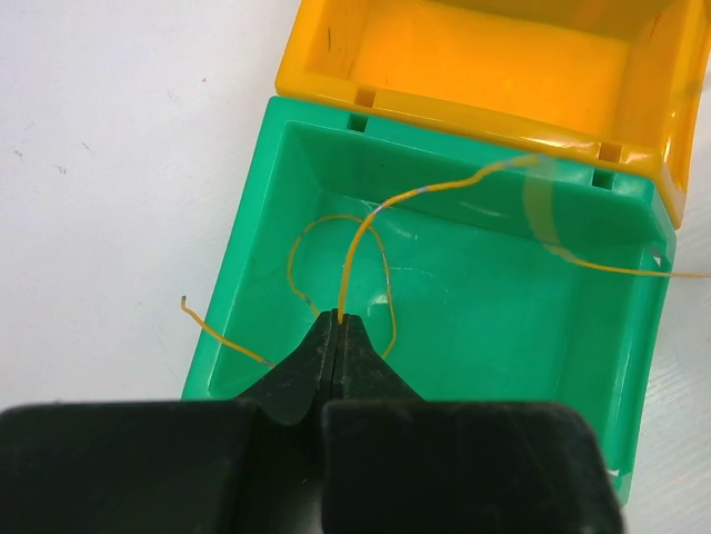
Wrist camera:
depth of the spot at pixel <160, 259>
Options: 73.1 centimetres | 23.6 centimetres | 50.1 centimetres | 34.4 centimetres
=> 23.6 centimetres
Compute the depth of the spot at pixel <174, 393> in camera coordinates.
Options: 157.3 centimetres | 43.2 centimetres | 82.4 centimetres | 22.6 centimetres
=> 22.6 centimetres
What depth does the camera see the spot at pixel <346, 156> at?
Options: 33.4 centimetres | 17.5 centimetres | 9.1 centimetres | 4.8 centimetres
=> 17.5 centimetres
